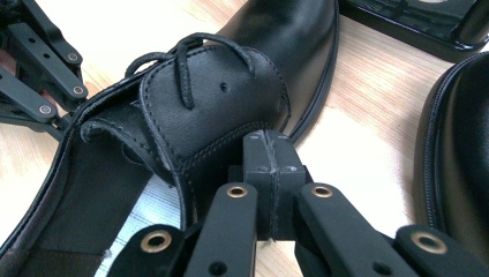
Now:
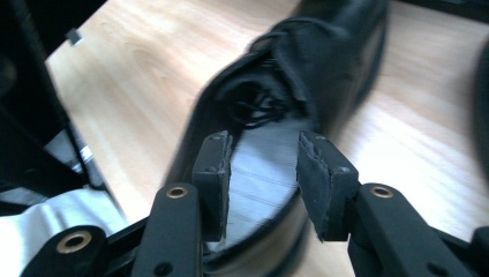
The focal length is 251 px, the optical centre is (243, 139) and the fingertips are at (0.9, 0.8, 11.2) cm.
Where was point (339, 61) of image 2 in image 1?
[248, 103]
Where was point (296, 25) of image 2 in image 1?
[195, 47]
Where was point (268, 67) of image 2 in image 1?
[138, 108]
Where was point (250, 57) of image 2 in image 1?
[118, 87]
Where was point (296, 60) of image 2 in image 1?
[171, 106]
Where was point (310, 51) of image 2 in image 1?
[200, 91]
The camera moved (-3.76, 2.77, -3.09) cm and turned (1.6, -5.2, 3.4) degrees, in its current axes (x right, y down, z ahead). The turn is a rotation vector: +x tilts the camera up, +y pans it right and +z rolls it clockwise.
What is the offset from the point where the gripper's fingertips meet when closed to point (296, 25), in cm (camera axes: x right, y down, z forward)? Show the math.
Match in image 1: (195, 47)
Lens distortion: small
With the camera's turn undone = (195, 47) rotated by (-1.6, 5.2, -3.4) degrees = (214, 58)
Shift in x = 214 - 296 = -82 px
Pixels from centre = 214 - 243 = -29 px
Depth = (focal length · move right - pixels from centre · move ahead) / shift = (251 · (-3.76) - (-29) · (-3.09)) / (-82) = (-943.76 - 89.61) / (-82) = -1033.37 / (-82) = 12.6 cm
Right of the camera = (x - centre x) · depth / focal length = (296 - 243) · 12.6 / 251 = 2.7 cm
Down from the camera = (y - centre y) · depth / focal length = (25 - 139) · 12.6 / 251 = -5.7 cm
From the fingertips = (right, down, depth) - fingertips = (2.7, -5.7, 12.6) - (0.9, 0.8, 11.2) = (1.8, -6.5, 1.4) cm
Between the fingers? no
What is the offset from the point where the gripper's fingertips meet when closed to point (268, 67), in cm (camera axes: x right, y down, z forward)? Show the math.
Match in image 1: (138, 108)
Lens distortion: small
With the camera's turn undone = (138, 108) rotated by (-1.6, 5.2, -3.4) degrees = (163, 121)
Shift in x = 163 - 268 = -105 px
Pixels from centre = 163 - 243 = -80 px
Depth = (focal length · move right - pixels from centre · move ahead) / shift = (251 · (-3.76) - (-80) · (-3.09)) / (-105) = (-943.76 - 247.2) / (-105) = -1190.96 / (-105) = 11.3 cm
Right of the camera = (x - centre x) · depth / focal length = (268 - 243) · 11.3 / 251 = 1.1 cm
Down from the camera = (y - centre y) · depth / focal length = (67 - 139) · 11.3 / 251 = -3.2 cm
From the fingertips = (right, down, depth) - fingertips = (1.1, -3.2, 11.3) - (0.9, 0.8, 11.2) = (0.2, -4.0, 0.1) cm
Between the fingers? no
